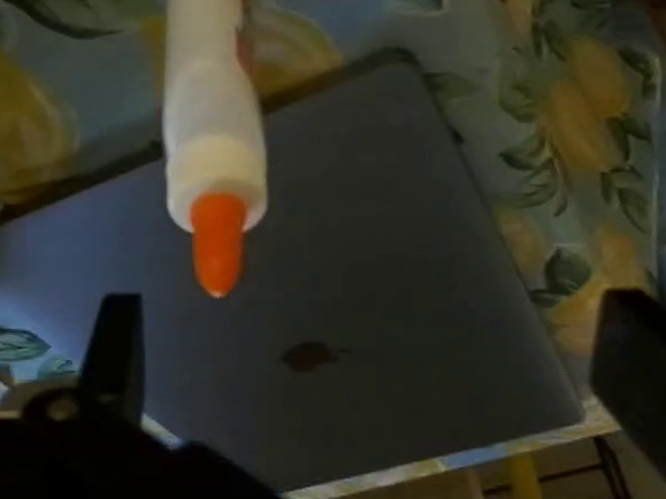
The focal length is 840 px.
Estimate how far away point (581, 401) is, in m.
0.559
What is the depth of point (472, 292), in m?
0.452
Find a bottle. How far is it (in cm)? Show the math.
Location: (213, 108)
Edge pixels: (165, 92), (252, 87)
Apparent size = √((252 - 165)² + (92 - 87)²) = 87 px
Actual size ≈ 2.4 cm
Distance from the camera = focal length · actual size / apparent size = 840 · 2.4 / 87 = 23.2 cm
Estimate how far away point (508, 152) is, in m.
0.382
